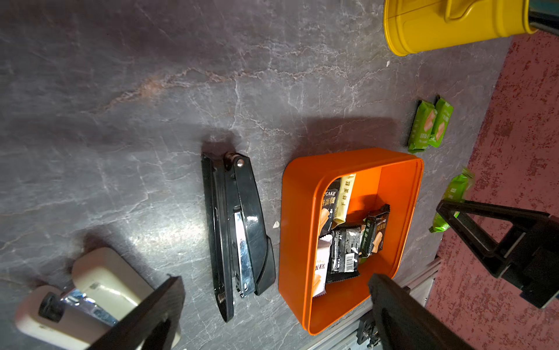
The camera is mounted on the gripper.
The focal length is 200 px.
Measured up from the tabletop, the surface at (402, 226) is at 52 millimeters.
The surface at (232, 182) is 26 millimeters above the tabletop.
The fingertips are 108 millimeters off the tabletop.
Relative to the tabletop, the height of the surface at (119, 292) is 28 millimeters.
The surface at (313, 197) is 53 millimeters above the tabletop.
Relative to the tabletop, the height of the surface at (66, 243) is 0 millimeters.
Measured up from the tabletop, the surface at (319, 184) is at 54 millimeters.
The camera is 171 millimeters above the tabletop.
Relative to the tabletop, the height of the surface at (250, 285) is 24 millimeters.
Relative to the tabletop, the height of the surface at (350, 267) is 38 millimeters.
